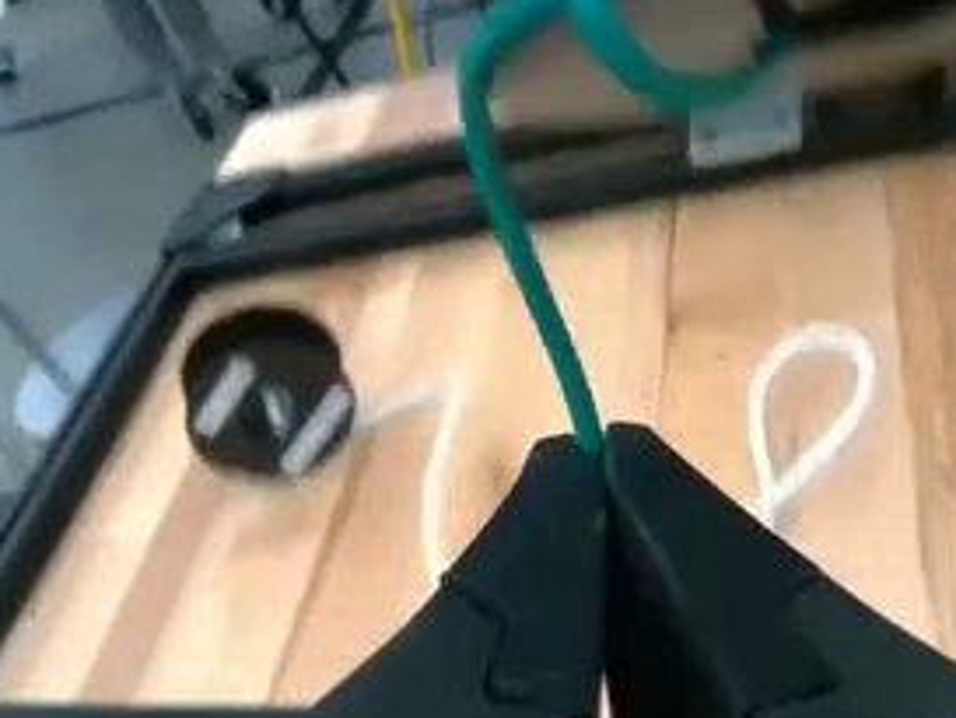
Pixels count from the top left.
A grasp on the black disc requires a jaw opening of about 0.06 m.
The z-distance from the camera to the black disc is 0.45 m.
